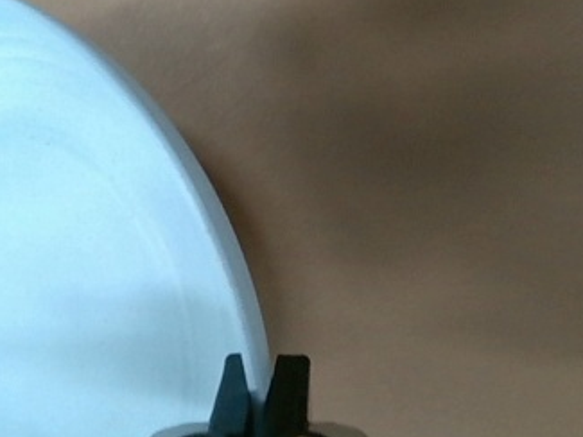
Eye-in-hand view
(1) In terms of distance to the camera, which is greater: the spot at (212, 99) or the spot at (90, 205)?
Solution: the spot at (212, 99)
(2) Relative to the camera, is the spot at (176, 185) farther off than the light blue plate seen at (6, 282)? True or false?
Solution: false
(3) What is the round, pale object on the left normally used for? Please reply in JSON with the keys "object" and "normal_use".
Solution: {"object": "plate", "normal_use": "serving or holding food"}
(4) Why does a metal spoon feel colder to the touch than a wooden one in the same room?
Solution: Metal conducts heat away from your hand faster than wood does, so it feels colder even at the same temperature.
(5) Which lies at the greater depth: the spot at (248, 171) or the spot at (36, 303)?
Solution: the spot at (248, 171)
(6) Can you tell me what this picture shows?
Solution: A close-up view shows part of a pale blue, plate-like round object on a brown surface, with two dark gripper fingers at its rim near the bottom edge.
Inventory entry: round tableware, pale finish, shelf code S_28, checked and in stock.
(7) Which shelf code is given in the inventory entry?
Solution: The shelf code is S_28.
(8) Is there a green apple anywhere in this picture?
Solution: No, there is no green apple in view.
